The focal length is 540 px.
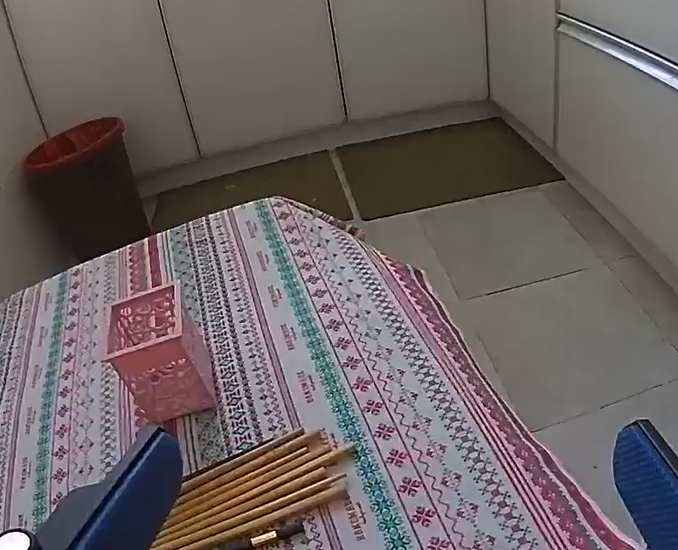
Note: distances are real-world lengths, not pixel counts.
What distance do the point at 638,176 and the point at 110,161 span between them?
1.057 metres

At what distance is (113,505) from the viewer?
0.082 m

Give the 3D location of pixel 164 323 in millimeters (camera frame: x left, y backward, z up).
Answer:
(164, -488, -45)

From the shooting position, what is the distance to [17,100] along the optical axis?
3.599ft

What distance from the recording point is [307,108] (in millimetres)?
1349

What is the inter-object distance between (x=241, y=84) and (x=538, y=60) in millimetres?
712

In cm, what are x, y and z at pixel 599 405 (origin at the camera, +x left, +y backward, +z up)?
(-36.8, -68.8, -18.7)

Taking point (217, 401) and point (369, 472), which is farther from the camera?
point (217, 401)

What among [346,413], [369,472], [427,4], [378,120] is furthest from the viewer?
[378,120]

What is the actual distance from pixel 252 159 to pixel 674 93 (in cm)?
106.5

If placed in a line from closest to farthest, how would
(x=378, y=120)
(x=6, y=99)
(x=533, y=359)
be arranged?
(x=533, y=359) → (x=6, y=99) → (x=378, y=120)

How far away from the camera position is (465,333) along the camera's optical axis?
0.853 m

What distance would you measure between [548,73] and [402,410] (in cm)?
87.4

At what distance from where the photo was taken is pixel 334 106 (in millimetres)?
1359

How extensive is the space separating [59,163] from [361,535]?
0.994m

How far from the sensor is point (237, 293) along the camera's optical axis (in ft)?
2.002

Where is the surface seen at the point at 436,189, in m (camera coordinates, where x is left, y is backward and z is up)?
(-0.222, -1.218, 0.197)

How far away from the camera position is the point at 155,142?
133.0cm

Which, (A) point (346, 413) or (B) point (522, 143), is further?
(B) point (522, 143)

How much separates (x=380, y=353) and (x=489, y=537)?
20.9cm

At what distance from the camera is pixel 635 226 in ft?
2.772

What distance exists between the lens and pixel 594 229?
39.61 inches

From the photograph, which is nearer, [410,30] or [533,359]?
[533,359]
